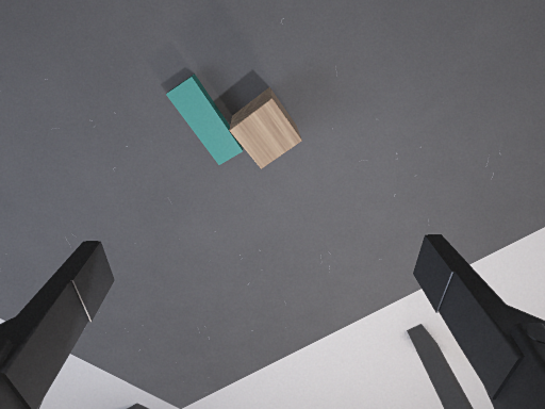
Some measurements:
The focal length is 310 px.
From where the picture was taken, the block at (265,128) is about 10.0 inches away.
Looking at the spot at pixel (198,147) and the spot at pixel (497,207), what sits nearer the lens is the spot at pixel (198,147).
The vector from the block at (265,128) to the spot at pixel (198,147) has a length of 3.3 inches.
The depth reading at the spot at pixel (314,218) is 14.0 inches.
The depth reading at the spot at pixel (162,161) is 12.2 inches.
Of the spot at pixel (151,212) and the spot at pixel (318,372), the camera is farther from the spot at pixel (318,372).
